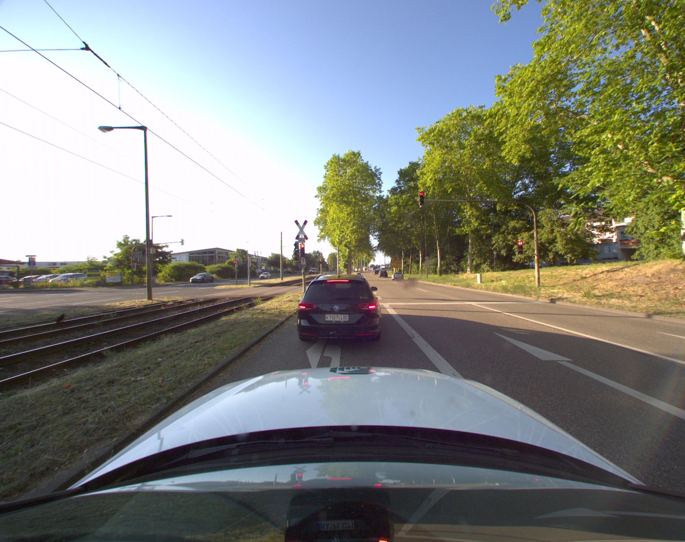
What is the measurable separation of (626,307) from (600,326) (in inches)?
145

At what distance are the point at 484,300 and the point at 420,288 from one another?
343 inches

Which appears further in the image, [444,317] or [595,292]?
[595,292]

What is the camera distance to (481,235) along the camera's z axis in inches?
1370

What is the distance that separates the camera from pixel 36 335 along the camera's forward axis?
746cm

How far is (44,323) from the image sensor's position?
8.78 meters

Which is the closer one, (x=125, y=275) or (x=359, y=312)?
(x=359, y=312)

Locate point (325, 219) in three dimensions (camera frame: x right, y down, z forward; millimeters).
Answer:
(-5053, -11167, 58475)

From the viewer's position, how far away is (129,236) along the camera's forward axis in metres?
39.5

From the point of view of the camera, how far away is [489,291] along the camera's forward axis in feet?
55.9

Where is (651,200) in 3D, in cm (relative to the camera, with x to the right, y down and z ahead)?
(1606, -357, 1354)

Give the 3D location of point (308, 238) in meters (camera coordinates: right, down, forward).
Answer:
(-2.39, -1.87, 15.87)

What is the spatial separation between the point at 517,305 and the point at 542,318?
9.54 feet

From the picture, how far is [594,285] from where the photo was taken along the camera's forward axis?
1297 cm

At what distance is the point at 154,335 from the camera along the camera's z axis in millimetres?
6338

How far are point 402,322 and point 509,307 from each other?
542cm

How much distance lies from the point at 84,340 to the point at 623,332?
12.8 metres

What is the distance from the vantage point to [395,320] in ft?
25.6

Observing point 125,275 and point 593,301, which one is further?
point 125,275

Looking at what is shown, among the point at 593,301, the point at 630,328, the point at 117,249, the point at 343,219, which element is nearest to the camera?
the point at 630,328

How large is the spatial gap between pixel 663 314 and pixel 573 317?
2421 mm

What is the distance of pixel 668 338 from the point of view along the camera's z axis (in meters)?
5.43

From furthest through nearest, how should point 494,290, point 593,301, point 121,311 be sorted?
point 494,290
point 121,311
point 593,301
